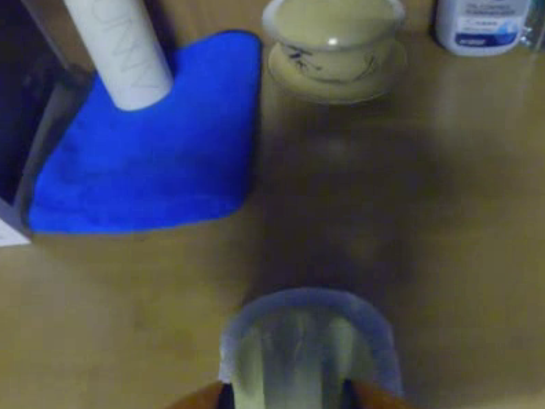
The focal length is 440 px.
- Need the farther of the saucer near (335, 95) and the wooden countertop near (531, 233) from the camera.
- The saucer.
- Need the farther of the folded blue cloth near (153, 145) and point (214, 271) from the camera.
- The folded blue cloth near (153, 145).
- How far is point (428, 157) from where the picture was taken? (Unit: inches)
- Roughly 9 in.
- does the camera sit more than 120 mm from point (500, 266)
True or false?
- True.
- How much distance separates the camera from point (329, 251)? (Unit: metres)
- Roughly 0.21 m.
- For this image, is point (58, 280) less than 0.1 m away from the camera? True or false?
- False.
